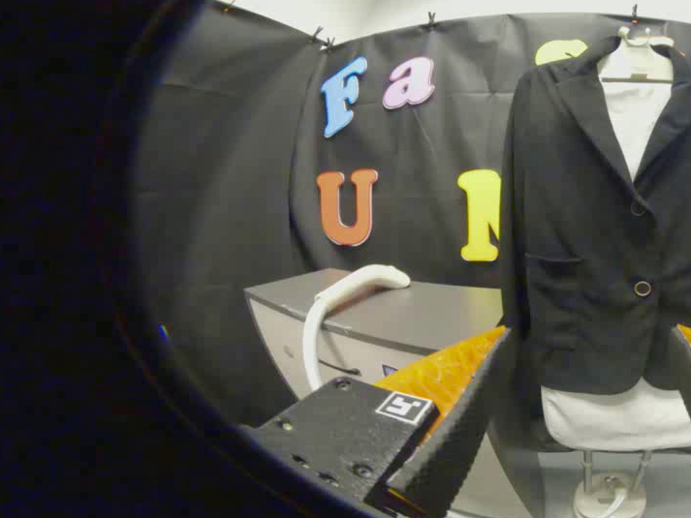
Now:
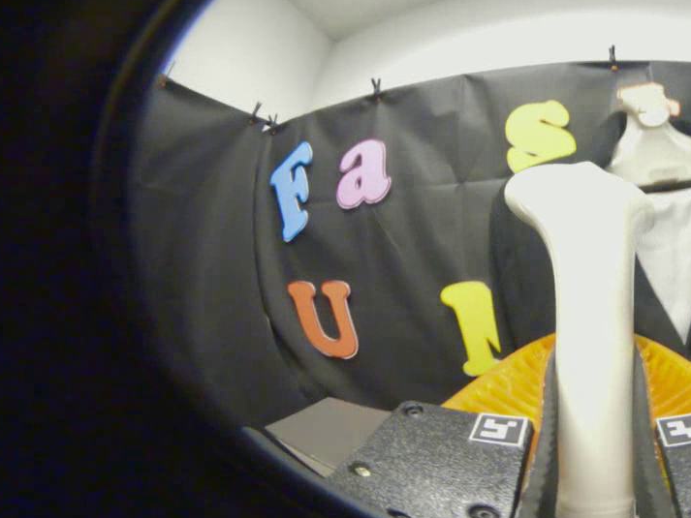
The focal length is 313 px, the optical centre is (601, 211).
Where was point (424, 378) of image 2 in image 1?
[421, 263]
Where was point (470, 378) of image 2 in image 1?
[465, 263]
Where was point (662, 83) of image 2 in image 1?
[673, 38]
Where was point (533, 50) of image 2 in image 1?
[568, 0]
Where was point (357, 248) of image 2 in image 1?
[392, 141]
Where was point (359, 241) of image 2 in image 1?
[395, 135]
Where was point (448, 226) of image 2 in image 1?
[476, 125]
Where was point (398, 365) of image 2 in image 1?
[401, 252]
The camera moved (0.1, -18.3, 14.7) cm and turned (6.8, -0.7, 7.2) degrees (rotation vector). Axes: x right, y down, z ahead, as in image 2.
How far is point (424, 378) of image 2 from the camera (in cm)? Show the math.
In image 1: (421, 263)
Lens distortion: too large to triangulate
Depth ≈ 62.2 cm
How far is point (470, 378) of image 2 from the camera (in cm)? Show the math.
In image 1: (465, 263)
Lens distortion: too large to triangulate
Depth ≈ 65.1 cm
